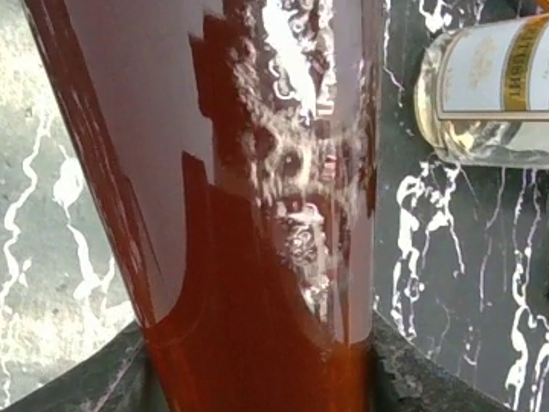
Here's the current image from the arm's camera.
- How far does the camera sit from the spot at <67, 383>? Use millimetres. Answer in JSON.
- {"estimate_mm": 92}
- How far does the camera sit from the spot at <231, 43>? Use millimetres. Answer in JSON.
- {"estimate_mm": 83}
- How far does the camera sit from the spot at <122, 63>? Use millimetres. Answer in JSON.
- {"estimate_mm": 86}
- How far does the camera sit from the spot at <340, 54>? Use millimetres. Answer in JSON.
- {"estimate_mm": 92}
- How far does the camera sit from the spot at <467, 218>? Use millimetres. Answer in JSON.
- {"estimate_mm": 459}
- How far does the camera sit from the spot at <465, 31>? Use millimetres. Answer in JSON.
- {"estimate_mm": 402}
